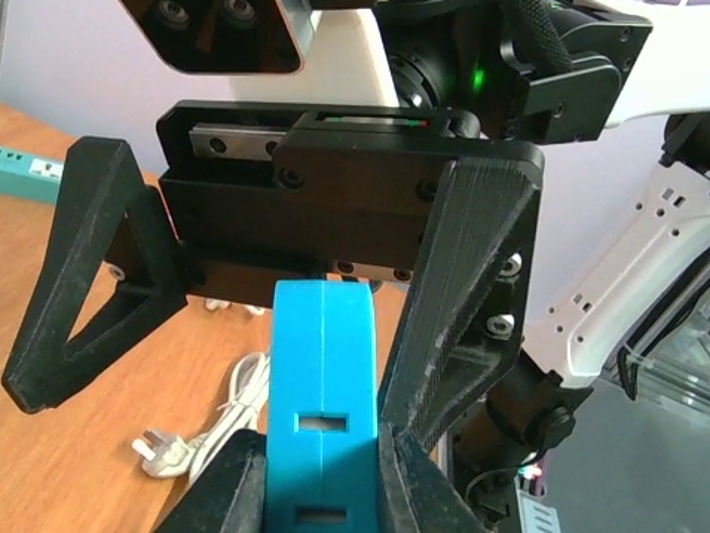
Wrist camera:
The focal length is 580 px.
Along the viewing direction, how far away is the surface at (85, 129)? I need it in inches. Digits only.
31.4
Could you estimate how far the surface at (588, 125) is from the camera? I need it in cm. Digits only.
25.5
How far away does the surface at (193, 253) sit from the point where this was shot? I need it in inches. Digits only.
7.8
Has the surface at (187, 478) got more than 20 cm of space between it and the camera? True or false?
True.
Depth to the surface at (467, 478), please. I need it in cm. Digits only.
55.7
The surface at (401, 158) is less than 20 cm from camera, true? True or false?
True.
